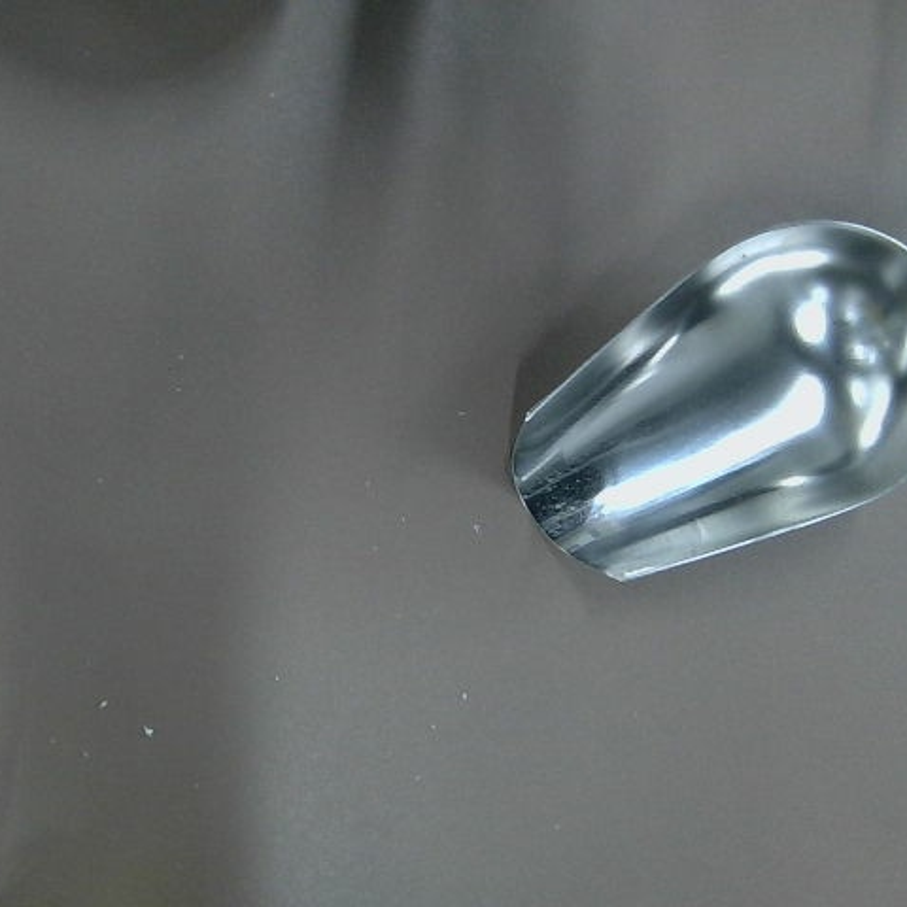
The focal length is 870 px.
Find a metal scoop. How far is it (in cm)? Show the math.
Pixel: (779, 392)
Edges: (699, 270), (790, 528)
Size in pixels = sqrt((790 - 699)**2 + (528 - 270)**2) = 274 px
Physical size ~ 9.4 cm
Distance = focal length * physical size / size in pixels = 870 * 9.4 / 274 = 29.8 cm
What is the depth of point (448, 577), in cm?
32.1
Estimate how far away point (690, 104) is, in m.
0.317
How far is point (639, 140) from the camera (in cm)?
31.7
